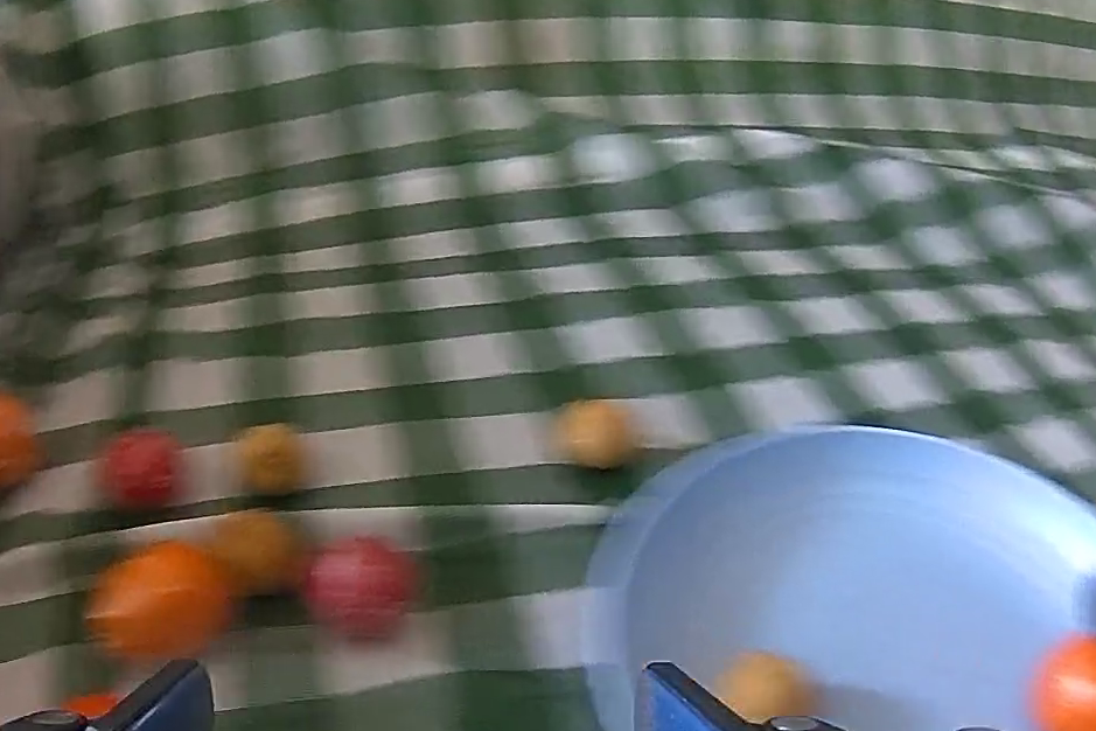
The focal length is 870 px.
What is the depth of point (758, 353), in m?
0.368
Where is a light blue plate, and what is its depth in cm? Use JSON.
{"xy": [916, 571], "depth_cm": 25.2}
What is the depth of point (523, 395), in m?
0.351
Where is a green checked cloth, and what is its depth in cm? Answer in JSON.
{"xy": [734, 60], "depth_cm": 53.9}
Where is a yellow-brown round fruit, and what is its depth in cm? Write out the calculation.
Pixel: (262, 550)
Opposite edges: (217, 556), (302, 546)
Apparent size = √((302 − 217)² + (556 − 546)²) = 86 px
True size ≈ 2.6 cm
Depth = focal length × true size ÷ apparent size = 870 × 2.6 ÷ 86 = 26.3 cm
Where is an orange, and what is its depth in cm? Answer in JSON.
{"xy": [163, 603], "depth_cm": 23.1}
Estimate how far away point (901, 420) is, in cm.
32.6
